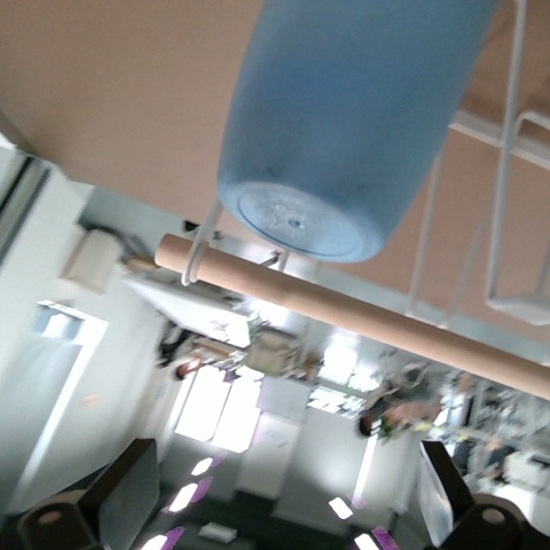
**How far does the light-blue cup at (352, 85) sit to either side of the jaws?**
20 millimetres right.

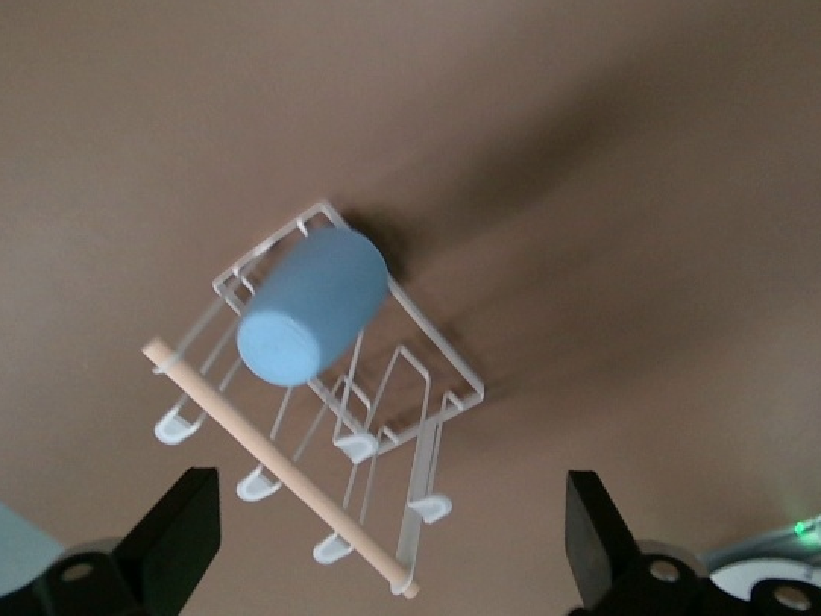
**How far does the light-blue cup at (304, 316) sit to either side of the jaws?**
65 millimetres left.

